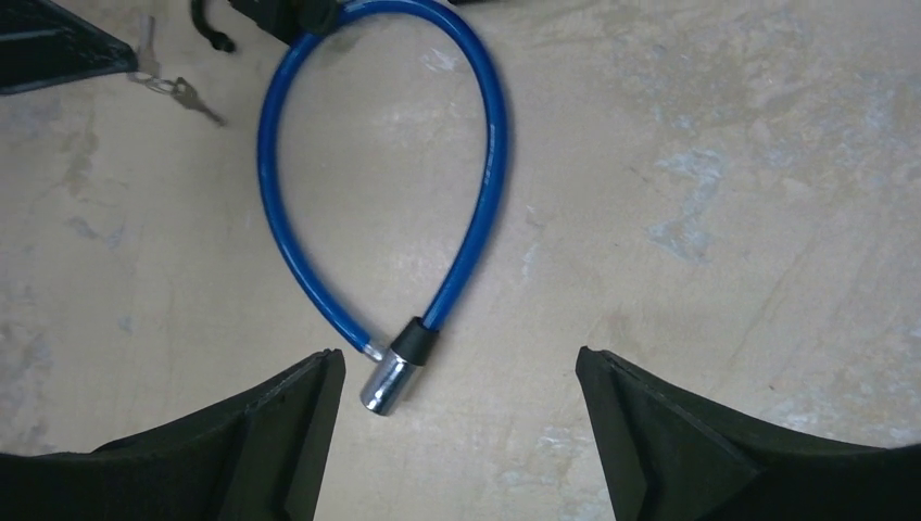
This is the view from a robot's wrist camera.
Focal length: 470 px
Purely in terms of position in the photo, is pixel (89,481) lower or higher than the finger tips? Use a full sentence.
In the photo, pixel (89,481) appears lower than the finger tips.
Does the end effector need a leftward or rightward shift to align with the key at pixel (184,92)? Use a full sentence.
The side of the gripper that the key at pixel (184,92) is on is the left.
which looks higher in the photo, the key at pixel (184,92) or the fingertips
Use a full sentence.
The key at pixel (184,92) is higher in the photo.
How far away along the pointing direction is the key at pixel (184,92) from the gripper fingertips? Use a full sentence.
Counting only the direction the gripper points, the key at pixel (184,92) is ahead of the jaw tips by 0.269 m.
